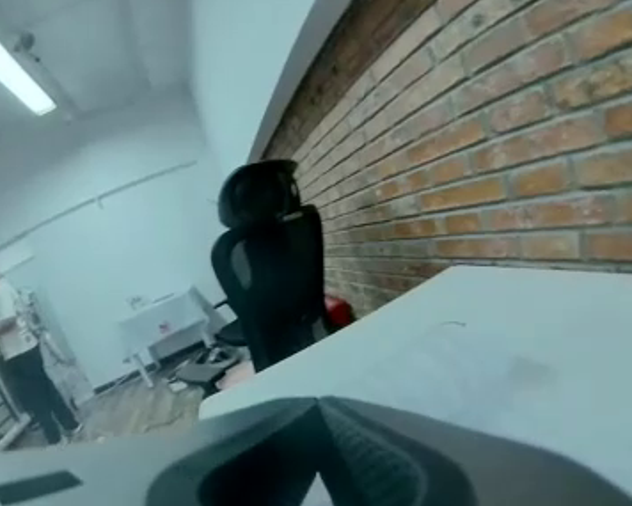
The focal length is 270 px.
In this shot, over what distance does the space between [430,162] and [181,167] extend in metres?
3.23

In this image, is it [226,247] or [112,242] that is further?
[112,242]

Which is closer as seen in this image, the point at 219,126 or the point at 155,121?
the point at 219,126

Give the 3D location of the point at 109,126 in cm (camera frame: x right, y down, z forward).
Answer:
(-259.6, -160.5, 270.9)

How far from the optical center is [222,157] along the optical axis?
2.36 meters

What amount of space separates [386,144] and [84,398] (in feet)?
13.67

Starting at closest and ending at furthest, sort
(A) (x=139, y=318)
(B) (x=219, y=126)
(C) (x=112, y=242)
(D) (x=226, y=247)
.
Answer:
(D) (x=226, y=247), (B) (x=219, y=126), (A) (x=139, y=318), (C) (x=112, y=242)

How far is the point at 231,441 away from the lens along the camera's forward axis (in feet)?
0.24

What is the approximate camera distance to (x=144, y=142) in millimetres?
2873

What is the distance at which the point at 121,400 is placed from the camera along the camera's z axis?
2.22 metres

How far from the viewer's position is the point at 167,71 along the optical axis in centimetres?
258.6

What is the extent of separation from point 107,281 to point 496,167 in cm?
364.1

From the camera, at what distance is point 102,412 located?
2.05 metres

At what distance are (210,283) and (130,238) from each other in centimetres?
110.8

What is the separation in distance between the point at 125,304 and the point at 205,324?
114.4 centimetres

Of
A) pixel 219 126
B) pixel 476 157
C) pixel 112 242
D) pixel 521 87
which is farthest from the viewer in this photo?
pixel 112 242

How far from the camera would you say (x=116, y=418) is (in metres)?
1.89

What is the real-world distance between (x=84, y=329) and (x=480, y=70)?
398.7 cm

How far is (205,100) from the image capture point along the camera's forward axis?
2205 mm

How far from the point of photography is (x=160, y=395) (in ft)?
6.91

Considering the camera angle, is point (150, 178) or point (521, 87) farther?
point (150, 178)

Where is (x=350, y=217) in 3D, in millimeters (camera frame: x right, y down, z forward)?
(131, -135, 1000)

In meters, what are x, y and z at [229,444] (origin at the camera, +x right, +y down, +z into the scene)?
(-0.027, 0.060, 0.071)
